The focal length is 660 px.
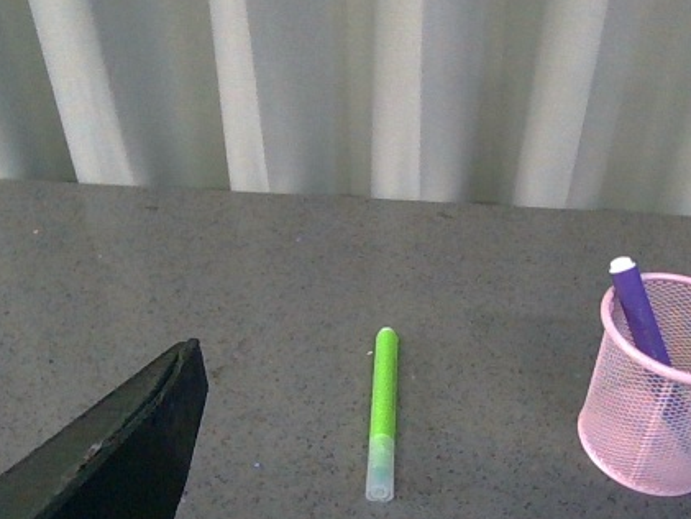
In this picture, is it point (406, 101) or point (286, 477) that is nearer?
point (286, 477)

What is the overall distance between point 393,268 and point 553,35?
24.7cm

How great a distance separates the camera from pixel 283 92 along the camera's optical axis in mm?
612

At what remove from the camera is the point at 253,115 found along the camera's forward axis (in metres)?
0.613

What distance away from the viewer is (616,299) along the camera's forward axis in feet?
1.206

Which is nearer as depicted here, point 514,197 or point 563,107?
point 563,107

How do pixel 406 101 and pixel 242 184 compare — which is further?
pixel 242 184

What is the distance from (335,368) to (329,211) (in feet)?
0.720

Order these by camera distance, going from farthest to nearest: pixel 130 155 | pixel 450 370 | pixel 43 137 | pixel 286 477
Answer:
1. pixel 43 137
2. pixel 130 155
3. pixel 450 370
4. pixel 286 477

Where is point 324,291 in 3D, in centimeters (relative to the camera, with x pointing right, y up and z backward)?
(-1.6, -2.5, -53.4)

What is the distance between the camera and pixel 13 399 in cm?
44.5

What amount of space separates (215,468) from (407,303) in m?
0.198

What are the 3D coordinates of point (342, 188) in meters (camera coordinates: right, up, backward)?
(-0.002, 0.078, -0.715)

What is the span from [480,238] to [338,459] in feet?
0.906

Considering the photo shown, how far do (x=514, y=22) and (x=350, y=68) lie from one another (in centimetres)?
16.3

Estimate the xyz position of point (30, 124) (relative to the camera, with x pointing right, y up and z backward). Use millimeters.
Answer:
(-326, 141, -703)

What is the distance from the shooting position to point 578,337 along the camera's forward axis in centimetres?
48.3

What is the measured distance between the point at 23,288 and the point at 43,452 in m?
0.522

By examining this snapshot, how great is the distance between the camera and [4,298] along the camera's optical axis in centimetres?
53.6

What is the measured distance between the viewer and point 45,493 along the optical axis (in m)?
0.070

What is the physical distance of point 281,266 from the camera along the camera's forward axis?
564 millimetres

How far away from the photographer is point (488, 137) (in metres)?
0.651

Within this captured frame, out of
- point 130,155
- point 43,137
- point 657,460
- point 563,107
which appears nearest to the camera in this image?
point 657,460
